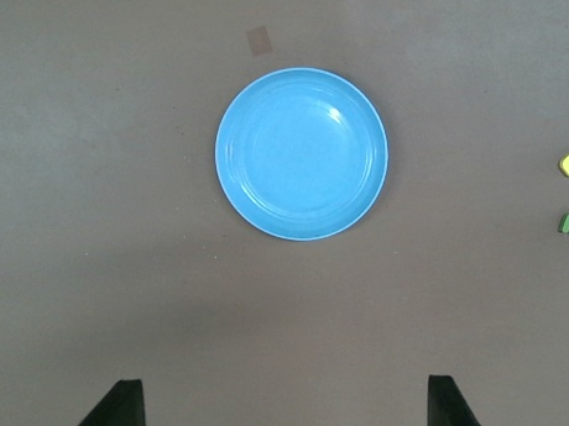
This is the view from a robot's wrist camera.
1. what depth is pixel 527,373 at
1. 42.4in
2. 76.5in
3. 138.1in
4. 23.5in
4
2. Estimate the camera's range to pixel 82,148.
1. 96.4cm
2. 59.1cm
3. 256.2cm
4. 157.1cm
2
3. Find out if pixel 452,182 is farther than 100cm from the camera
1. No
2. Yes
1
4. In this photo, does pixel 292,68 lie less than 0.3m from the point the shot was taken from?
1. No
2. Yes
1
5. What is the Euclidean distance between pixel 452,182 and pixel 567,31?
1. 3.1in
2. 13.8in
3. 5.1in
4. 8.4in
4
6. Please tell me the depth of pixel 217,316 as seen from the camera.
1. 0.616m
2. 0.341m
1
